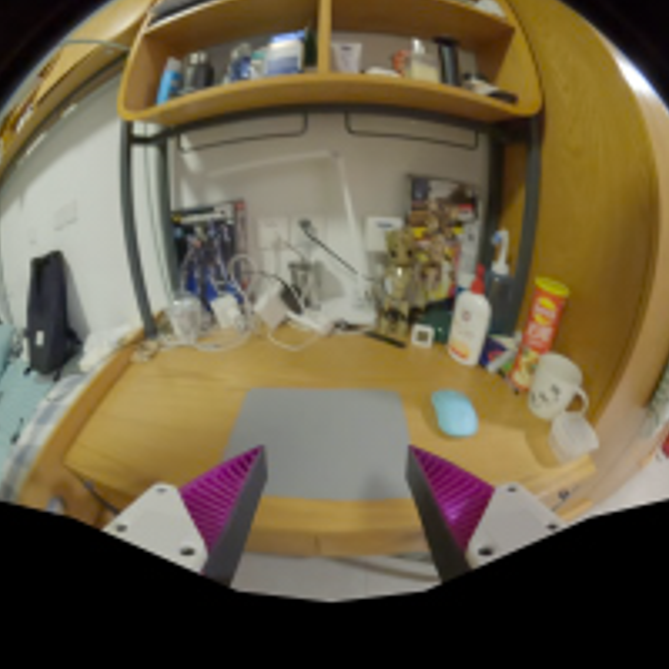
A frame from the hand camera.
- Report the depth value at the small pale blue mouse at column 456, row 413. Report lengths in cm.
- 40.6 cm
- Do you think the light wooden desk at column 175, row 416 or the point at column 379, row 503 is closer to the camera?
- the point at column 379, row 503
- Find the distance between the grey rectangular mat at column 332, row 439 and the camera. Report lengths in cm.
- 40.2 cm
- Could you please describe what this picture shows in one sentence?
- A gripper with two purple-and-black fingers is in front of a wooden desk with a grey mat, a light blue mouse, bottles, a mug, a red tube-shaped container and tangled white cables, with shelves above.
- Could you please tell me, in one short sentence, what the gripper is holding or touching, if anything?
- The gripper is open and is not holding anything.
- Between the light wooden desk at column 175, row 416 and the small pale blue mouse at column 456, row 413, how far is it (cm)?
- 45.5 cm
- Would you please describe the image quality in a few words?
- Slightly blurry, with wide-angle fisheye distortion.
